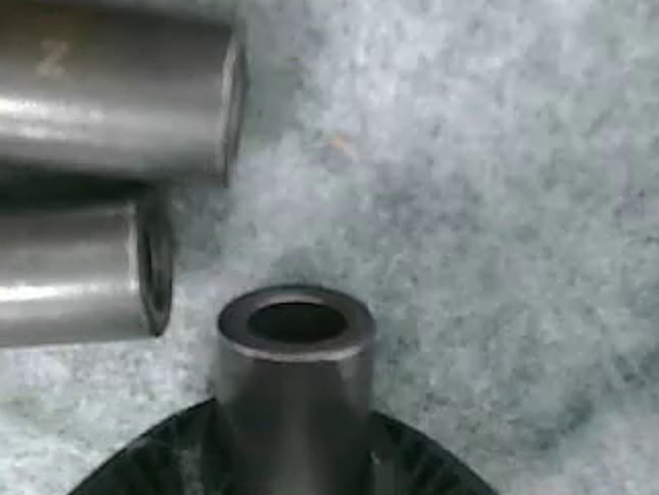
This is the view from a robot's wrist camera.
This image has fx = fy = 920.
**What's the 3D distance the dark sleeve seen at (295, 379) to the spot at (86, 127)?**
1.3 inches

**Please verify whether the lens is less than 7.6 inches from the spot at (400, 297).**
yes

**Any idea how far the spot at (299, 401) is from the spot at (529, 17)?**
1.9 inches

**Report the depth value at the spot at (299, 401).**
3.9 inches

